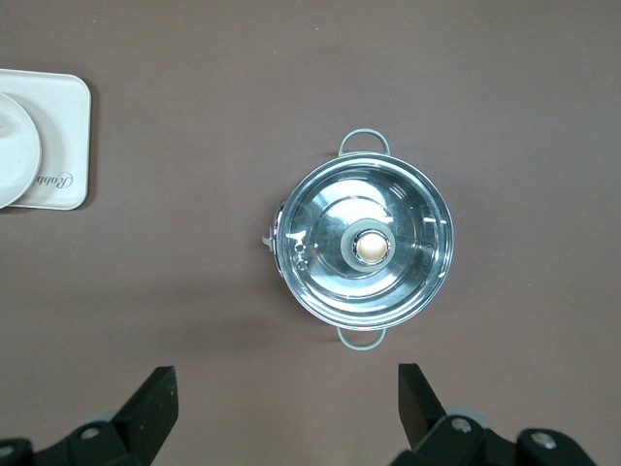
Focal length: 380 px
what depth is the tray at 61.9 cm.
Give me the range from the camera to the point at <411, 76>. 63.3 cm.
